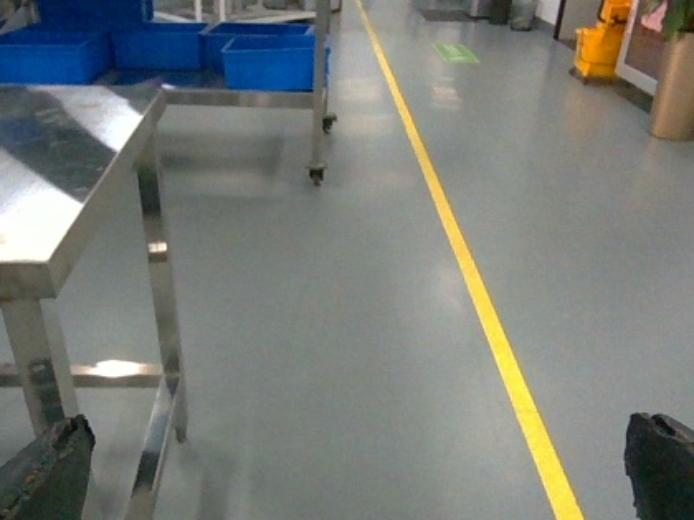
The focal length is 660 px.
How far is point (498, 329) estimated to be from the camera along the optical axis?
195.5cm

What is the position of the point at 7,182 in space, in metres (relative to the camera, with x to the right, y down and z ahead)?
(-0.384, -0.088, 0.728)

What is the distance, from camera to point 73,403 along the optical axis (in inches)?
26.51

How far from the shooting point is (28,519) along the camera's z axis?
0.075 m

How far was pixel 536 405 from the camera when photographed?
165.8 centimetres

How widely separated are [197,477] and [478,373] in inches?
30.76

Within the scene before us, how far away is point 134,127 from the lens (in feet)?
3.020

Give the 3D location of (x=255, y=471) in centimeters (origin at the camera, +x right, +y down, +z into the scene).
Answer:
(-19.7, 45.6, 139.6)

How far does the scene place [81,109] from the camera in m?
1.000

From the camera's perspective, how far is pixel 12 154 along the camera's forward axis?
0.814m

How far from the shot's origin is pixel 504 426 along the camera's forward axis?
1.579m

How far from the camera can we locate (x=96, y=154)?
0.824 m

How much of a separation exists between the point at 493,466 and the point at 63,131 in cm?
110.6

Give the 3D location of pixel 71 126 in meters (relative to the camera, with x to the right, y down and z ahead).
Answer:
(-0.389, -0.189, 0.921)
